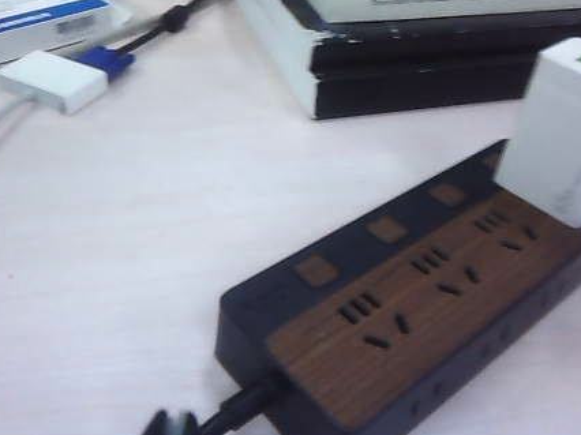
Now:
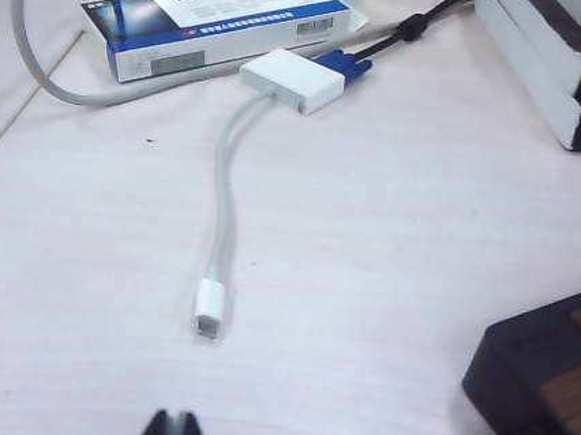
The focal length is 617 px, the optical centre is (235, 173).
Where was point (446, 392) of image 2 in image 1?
[201, 363]
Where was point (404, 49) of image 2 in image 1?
[168, 40]
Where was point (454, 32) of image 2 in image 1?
[216, 19]
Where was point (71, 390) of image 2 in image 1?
out of view
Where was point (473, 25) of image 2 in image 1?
[233, 12]
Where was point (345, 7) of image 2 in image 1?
[105, 3]
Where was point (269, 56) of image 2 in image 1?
[25, 59]
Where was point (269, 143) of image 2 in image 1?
[29, 149]
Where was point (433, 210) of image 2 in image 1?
[192, 192]
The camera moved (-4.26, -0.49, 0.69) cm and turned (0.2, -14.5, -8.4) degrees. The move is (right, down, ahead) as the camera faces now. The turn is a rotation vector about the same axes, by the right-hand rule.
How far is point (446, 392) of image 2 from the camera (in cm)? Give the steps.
In image 1: (201, 363)
Lens distortion: small
Without the rotation = (201, 363) rotated by (-0.2, 14.5, 8.4) degrees = (330, 372)
Parallax in x = 330 - 446 = -116 px
Pixels from centre = 330 - 235 = 95 px
Depth = (focal length * move right - pixels from centre * move ahead) / parallax = (617 * (-4.26) - 95 * 0.69) / (-116) = (-2628.42 - 65.55) / (-116) = -2693.97 / (-116) = 23.2 cm
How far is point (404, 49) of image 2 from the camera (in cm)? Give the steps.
In image 1: (168, 40)
Lens distortion: small
Without the rotation = (168, 40) rotated by (-0.2, 14.5, 8.4) degrees = (345, 44)
Parallax in x = 345 - 404 = -59 px
Pixels from centre = 345 - 235 = 110 px
Depth = (focal length * move right - pixels from centre * move ahead) / parallax = (617 * (-4.26) - 110 * 0.69) / (-59) = (-2628.42 - 75.9) / (-59) = -2704.32 / (-59) = 45.8 cm
